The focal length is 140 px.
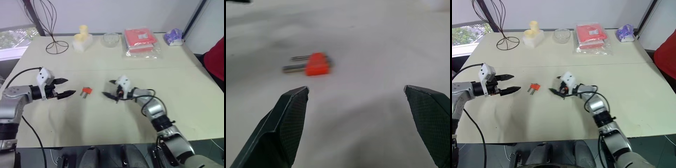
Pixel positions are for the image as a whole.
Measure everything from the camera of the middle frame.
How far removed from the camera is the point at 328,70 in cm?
18.0

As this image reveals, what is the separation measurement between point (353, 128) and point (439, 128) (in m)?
0.064

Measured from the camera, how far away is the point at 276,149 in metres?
0.061

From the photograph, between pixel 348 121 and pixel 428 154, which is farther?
pixel 348 121

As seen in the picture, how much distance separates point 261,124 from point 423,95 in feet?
0.275

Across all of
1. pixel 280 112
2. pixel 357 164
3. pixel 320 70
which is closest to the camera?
pixel 280 112

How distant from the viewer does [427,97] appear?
77 millimetres

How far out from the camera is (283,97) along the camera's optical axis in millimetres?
74

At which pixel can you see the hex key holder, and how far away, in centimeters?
(317,64), 18.0 centimeters

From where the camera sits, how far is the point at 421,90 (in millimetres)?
83

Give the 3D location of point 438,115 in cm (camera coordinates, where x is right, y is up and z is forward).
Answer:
(4.7, -1.5, 6.8)

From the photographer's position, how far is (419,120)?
0.084 m

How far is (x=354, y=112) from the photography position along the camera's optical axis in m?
0.130

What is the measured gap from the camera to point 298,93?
80 mm

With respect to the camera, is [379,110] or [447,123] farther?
[379,110]

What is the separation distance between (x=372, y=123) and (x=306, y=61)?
0.400 feet

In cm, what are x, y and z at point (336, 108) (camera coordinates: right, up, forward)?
(-0.2, -2.2, 13.1)

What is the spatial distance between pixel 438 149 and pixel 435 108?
19 mm
